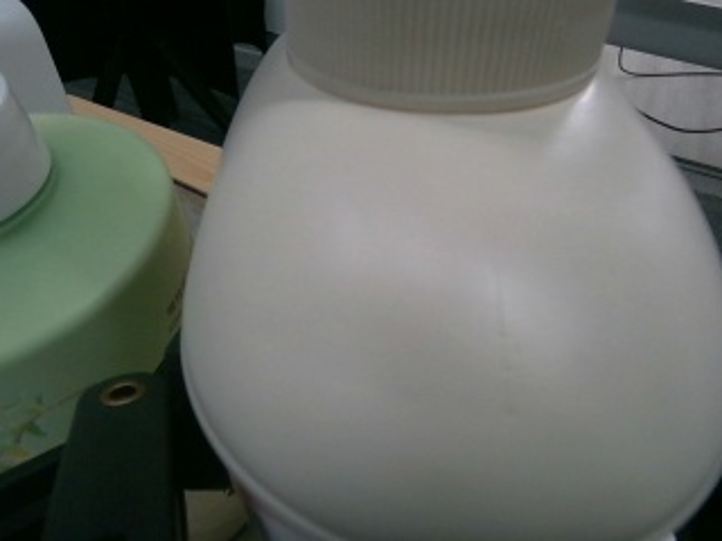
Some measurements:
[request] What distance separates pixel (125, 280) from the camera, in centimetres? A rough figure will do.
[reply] 10 centimetres
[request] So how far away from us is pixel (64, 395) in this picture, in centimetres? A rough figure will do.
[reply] 10 centimetres
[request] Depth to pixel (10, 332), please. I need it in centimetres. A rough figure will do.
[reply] 9 centimetres
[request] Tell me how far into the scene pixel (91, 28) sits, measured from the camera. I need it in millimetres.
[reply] 1246 millimetres
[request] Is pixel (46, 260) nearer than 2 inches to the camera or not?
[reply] no
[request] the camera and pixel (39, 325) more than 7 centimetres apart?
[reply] yes
